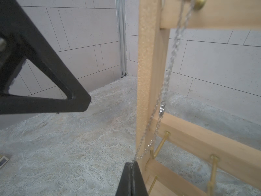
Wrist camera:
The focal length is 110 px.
Query: Which way to the stand at pixel (147, 68) from the tool tip, left or right? Return JSON.
Result: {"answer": "right"}
Query: Let me know the depth of the stand at pixel (147, 68). I need it in inches. Return JSON.
Result: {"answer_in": 3.1}
